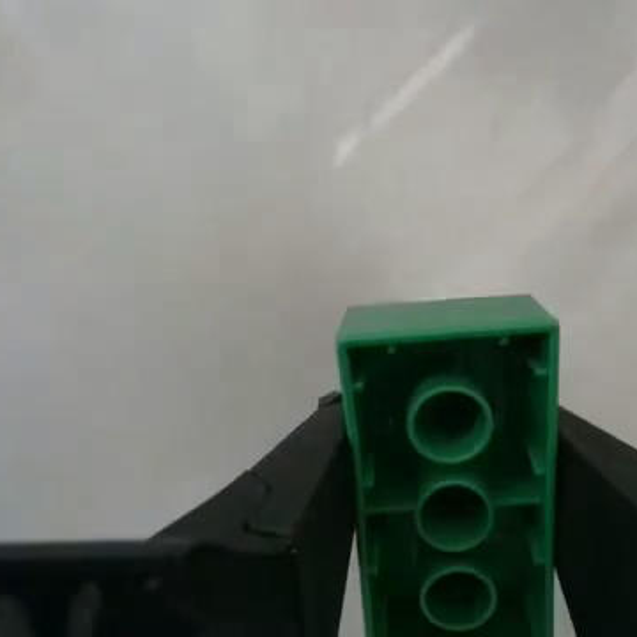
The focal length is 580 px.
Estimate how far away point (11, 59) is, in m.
0.16
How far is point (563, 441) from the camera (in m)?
0.09
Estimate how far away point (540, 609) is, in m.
0.09
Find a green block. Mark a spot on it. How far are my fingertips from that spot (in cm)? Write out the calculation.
Where the fingertips would meet: pixel (447, 424), depth ≈ 11.0 cm
Green block: pixel (446, 464), depth ≈ 8.9 cm
Forward = object depth - fingertip depth = 8.9 - 11.0 = -2.1 cm
Right of the fingertips ≈ -0.2 cm
Down from the fingertips ≈ 0.3 cm
Distance = sqrt(forward^2 + right^2 + down^2) = sqrt((-2.1)^2 + (-0.2)^2 + 0.3^2) = 2.1 cm
